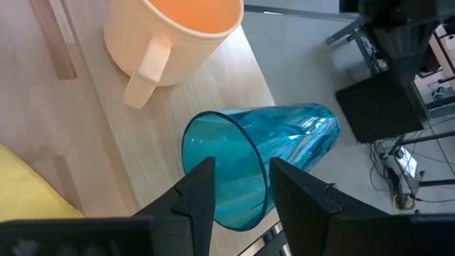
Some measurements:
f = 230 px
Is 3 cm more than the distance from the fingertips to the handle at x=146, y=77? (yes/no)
no
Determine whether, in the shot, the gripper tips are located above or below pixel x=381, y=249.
above
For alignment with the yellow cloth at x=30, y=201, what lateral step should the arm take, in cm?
left 21.6 cm
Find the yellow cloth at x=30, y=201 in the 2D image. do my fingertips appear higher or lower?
higher
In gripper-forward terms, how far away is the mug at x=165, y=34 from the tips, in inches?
2.0 in
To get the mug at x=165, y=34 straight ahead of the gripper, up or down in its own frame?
up
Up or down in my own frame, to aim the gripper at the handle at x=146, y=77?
up
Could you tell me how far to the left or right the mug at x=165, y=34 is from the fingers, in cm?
left 4.7 cm
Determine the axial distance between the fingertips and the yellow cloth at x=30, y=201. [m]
0.101 m
